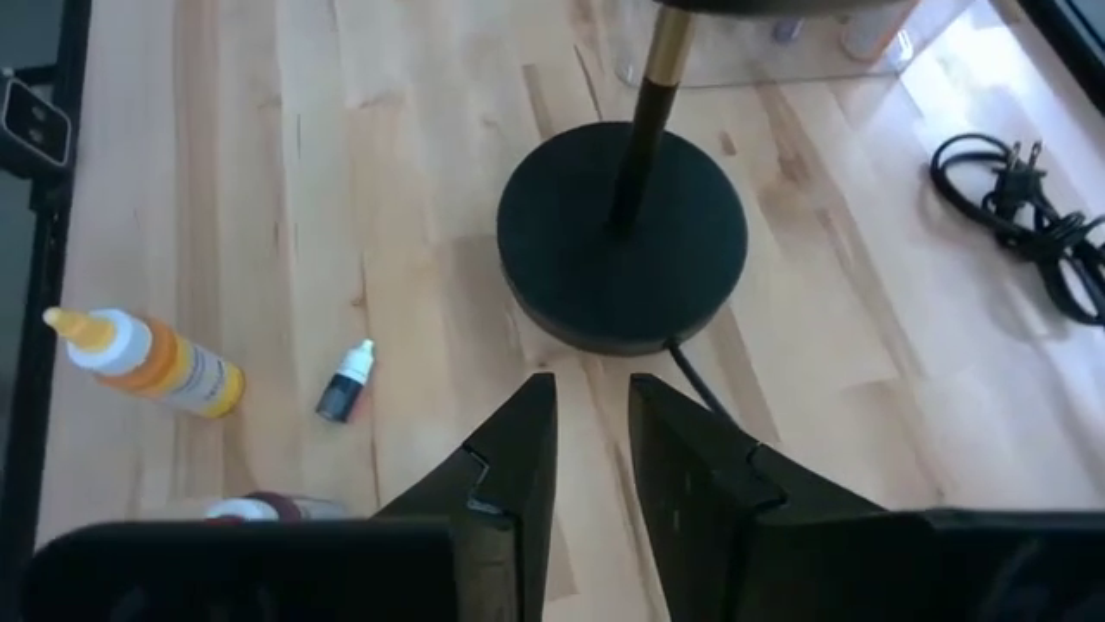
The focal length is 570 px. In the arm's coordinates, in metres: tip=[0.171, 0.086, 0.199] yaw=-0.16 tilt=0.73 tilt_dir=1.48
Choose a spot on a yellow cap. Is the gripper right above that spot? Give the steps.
Yellow cap: at (90, 330)
Where the gripper would land: (593, 483)
Offset right in the image ≈ -0.209 m
Offset up in the image ≈ 0.051 m
Image right, in the arm's axes = (cos(yaw), sin(yaw)) = (cos(-0.16), sin(-0.16)) = (0.987, -0.159)
Image up, in the arm's axes = (-sin(yaw), cos(yaw)) = (0.159, 0.987)
Move = offset right × image right + offset up × image up = -0.209 × (0.987, -0.159) + 0.051 × (0.159, 0.987) = (-0.198, 0.084) m
Target = tip + move = (0.171, 0.086) + (-0.198, 0.084) = (-0.027, 0.170) m
Length of the move = √((-0.198)² + 0.084²) = 0.215 m
Lined up (within 0.02 m)? 0.215 ≥ 0.02, so no
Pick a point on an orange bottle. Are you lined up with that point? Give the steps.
Orange bottle: at (132, 351)
Where the gripper would land: (593, 483)
Offset right in the image ≈ -0.201 m
Offset up in the image ≈ 0.047 m
Image right, in the arm's axes = (cos(yaw), sin(yaw)) = (cos(-0.16), sin(-0.16)) = (0.987, -0.159)
Image up, in the arm's axes = (-sin(yaw), cos(yaw)) = (0.159, 0.987)
Move = offset right × image right + offset up × image up = -0.201 × (0.987, -0.159) + 0.047 × (0.159, 0.987) = (-0.191, 0.078) m
Target = tip + move = (0.171, 0.086) + (-0.191, 0.078) = (-0.020, 0.164) m
Length of the move = √((-0.191)² + 0.078²) = 0.206 m
Lined up (within 0.02 m)? 0.206 ≥ 0.02, so no
